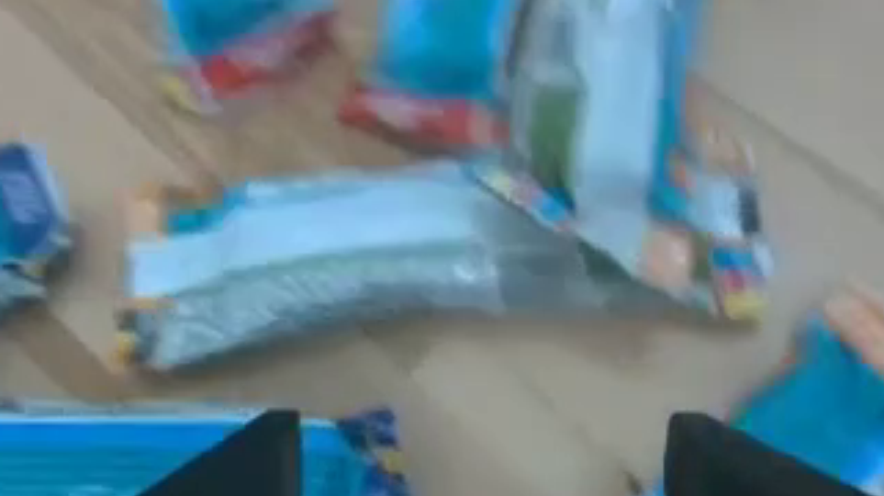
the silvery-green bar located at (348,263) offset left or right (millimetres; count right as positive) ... -22
